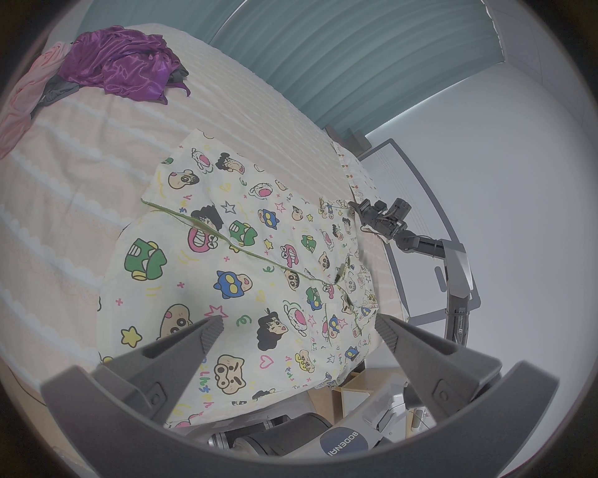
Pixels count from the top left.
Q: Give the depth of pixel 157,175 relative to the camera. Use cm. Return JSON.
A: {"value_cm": 17.6}
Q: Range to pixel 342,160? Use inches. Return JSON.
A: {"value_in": 39.7}
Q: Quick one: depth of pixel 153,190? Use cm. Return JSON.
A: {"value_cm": 17.4}
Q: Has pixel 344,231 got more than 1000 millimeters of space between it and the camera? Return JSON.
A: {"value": false}
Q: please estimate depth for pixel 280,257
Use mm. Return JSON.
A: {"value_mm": 295}
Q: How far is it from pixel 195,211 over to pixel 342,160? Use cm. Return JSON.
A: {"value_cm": 104.8}
